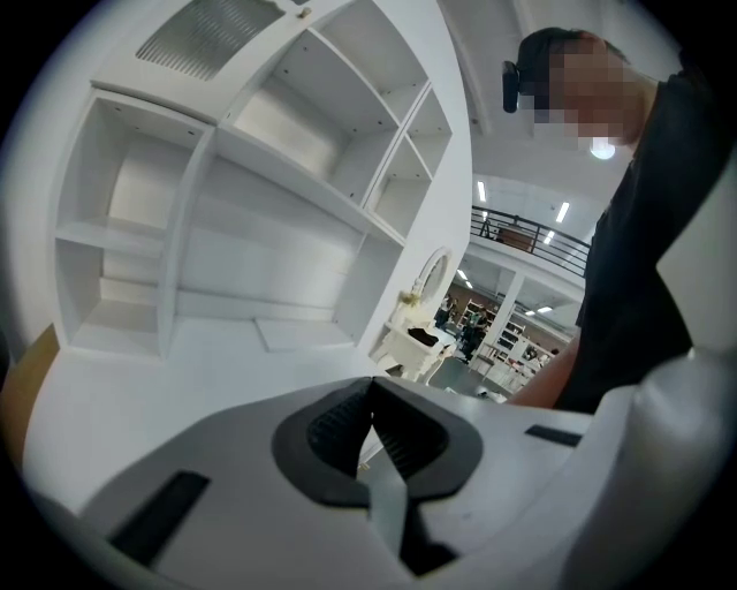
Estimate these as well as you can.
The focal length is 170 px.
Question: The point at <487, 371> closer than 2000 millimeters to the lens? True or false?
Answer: False.

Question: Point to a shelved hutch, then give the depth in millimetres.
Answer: <266, 160>, 296 millimeters

